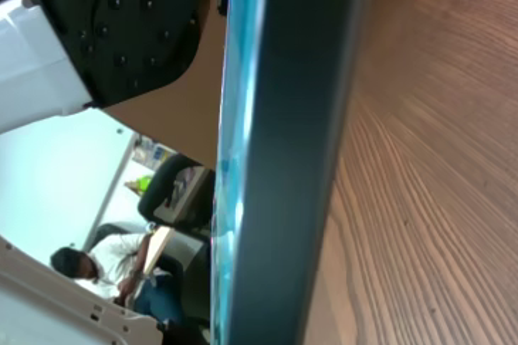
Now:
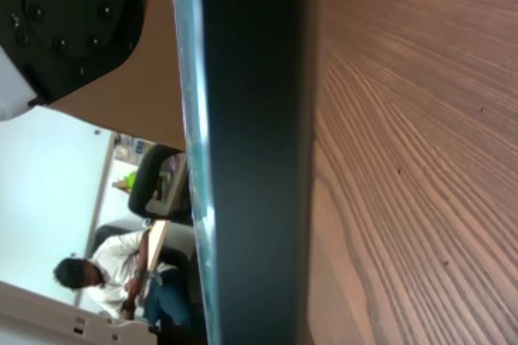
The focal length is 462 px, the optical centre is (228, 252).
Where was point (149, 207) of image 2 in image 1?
[157, 213]
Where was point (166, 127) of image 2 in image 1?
[195, 140]
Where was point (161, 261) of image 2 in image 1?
[157, 266]
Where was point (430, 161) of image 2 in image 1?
[434, 219]
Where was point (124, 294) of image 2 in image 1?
[115, 292]
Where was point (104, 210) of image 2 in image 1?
[110, 209]
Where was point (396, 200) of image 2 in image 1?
[398, 248]
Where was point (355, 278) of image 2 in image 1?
[349, 312]
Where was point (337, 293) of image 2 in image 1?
[330, 322]
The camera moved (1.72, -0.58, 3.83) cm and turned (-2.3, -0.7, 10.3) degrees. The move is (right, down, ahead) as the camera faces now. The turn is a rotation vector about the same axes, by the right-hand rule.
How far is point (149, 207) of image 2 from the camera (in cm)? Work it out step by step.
Same point in image 1: (157, 213)
Lens distortion: small
Without the rotation = (157, 213) rotated by (2.3, 0.7, -10.3) degrees = (155, 207)
Shift in x = 155 - 149 = 6 px, too small to triangulate
Estimated depth ~ 172.1 cm
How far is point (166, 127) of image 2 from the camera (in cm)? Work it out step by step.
Same point in image 1: (195, 140)
Lens distortion: small
Without the rotation = (195, 140) rotated by (2.3, 0.7, -10.3) degrees = (179, 128)
Shift in x = 179 - 166 = 13 px
Pixels from centre = 179 - 228 = -49 px
Depth = (focal length * move right - pixels from centre * move ahead) / shift = (462 * 1.72 - (-49) * 3.83) / 13 = (794.64 - (-187.67)) / 13 = 982.31 / 13 = 75.6 cm
